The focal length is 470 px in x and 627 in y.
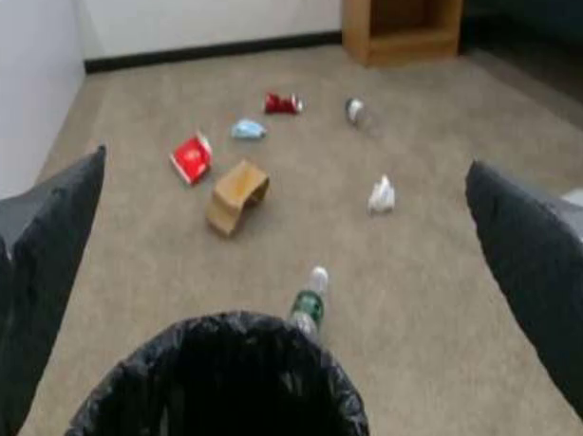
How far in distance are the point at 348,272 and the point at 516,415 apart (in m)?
0.353

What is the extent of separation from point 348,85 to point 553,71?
77.4 centimetres

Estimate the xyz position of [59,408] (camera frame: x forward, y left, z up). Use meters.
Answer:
(0.733, 0.375, -0.232)

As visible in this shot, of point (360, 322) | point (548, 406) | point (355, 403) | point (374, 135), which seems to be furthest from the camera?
point (374, 135)

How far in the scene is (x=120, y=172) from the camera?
1.300m

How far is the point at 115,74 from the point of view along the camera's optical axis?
1.919 m

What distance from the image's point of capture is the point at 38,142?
1.298 metres

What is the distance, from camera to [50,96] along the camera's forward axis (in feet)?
4.751

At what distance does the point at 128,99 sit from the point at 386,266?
3.821 feet

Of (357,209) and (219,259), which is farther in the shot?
(357,209)

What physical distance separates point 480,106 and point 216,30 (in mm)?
1107

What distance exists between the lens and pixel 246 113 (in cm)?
157.7

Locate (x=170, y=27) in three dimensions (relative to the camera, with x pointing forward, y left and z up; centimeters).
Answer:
(196.0, 53.0, 62.7)

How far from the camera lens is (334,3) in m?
2.094

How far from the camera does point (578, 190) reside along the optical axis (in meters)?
1.178

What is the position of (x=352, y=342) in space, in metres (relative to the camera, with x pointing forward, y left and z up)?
(0.844, -0.106, -0.163)

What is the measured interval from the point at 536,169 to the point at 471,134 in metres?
0.212

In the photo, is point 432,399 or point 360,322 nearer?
point 432,399

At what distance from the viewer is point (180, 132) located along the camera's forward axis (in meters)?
1.485

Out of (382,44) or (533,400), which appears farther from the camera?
(382,44)

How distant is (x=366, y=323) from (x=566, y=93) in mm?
1218

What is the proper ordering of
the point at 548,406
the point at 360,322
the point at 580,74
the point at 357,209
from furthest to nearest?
the point at 580,74
the point at 357,209
the point at 360,322
the point at 548,406

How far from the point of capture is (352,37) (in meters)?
2.006
